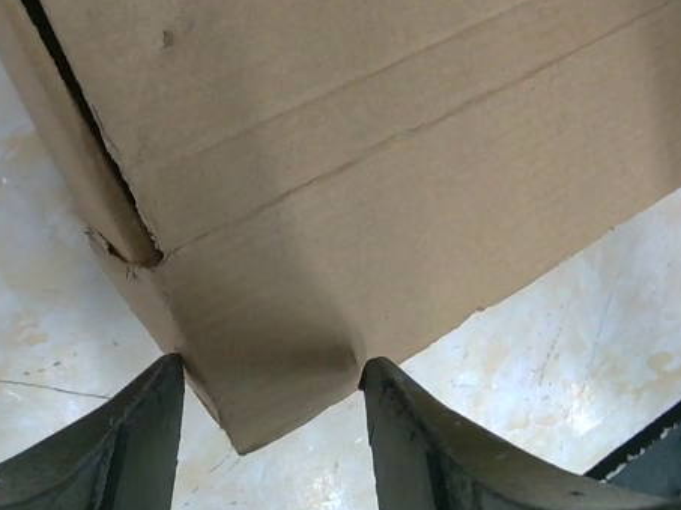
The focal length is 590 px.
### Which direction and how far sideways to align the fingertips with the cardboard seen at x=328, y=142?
Right by 0.010 m

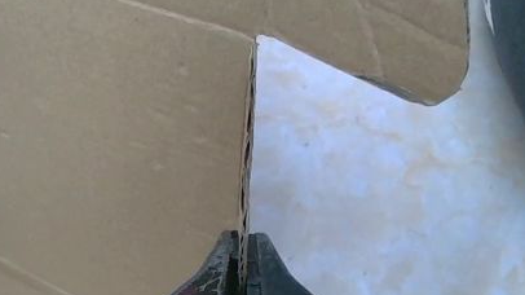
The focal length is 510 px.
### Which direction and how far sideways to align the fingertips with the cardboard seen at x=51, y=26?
Left by 0.059 m

